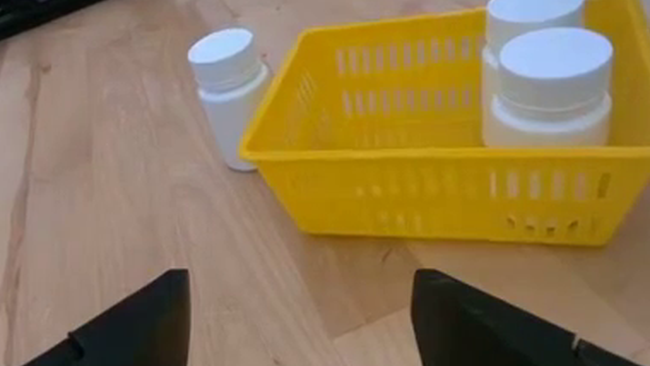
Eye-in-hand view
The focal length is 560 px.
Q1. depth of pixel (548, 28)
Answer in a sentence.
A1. The range from the camera to pixel (548, 28) is 22.8 cm.

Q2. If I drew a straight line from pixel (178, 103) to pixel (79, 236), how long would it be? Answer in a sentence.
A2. The distance from pixel (178, 103) to pixel (79, 236) is 13.5 cm.

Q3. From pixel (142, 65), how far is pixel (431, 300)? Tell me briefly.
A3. Straight-line distance, pixel (142, 65) to pixel (431, 300): 42.1 cm.

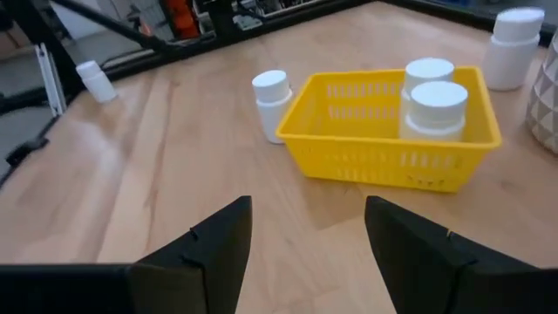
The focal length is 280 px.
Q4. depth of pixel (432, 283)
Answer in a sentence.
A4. The range from the camera to pixel (432, 283) is 6.6 cm.

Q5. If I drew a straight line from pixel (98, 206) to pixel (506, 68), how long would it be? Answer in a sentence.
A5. The distance from pixel (98, 206) to pixel (506, 68) is 45.4 cm.

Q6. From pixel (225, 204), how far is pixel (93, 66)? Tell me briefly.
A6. Straight-line distance, pixel (225, 204) to pixel (93, 66): 43.8 cm.

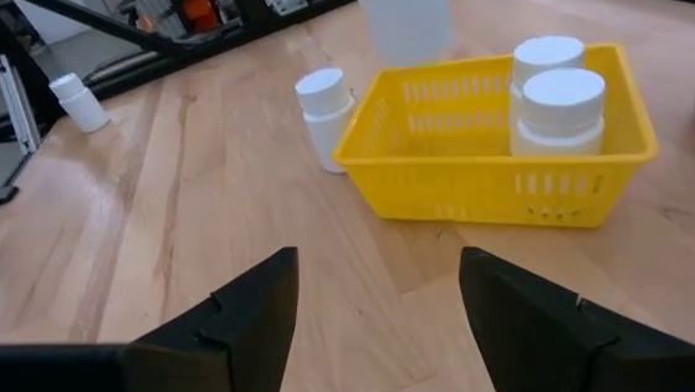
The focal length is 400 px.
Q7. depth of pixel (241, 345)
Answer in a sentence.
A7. The range from the camera to pixel (241, 345) is 6.3 cm.

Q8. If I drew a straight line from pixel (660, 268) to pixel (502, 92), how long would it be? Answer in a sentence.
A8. The distance from pixel (660, 268) to pixel (502, 92) is 13.8 cm.

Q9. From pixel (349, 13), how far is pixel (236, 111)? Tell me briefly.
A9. Straight-line distance, pixel (349, 13) to pixel (236, 111): 27.8 cm.

